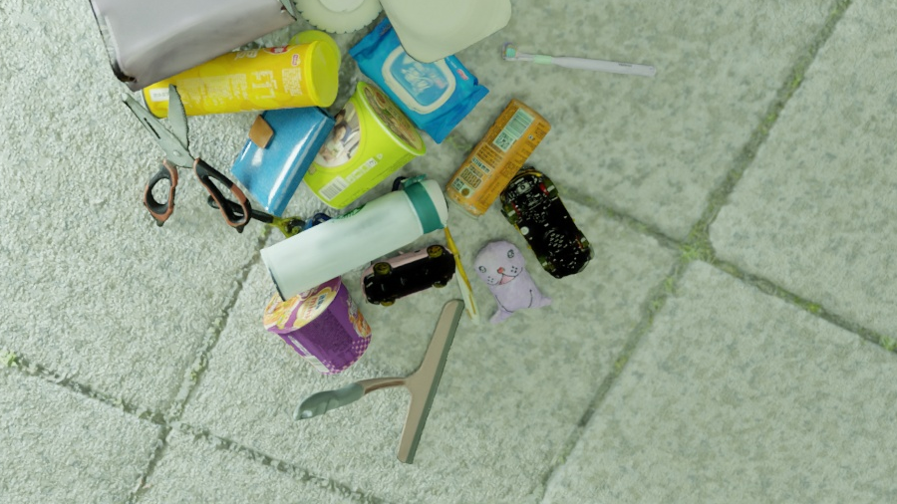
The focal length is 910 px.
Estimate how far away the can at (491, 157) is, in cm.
109.2
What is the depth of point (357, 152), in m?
1.005
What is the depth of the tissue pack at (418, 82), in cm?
106.2
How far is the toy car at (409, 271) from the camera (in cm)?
112.5
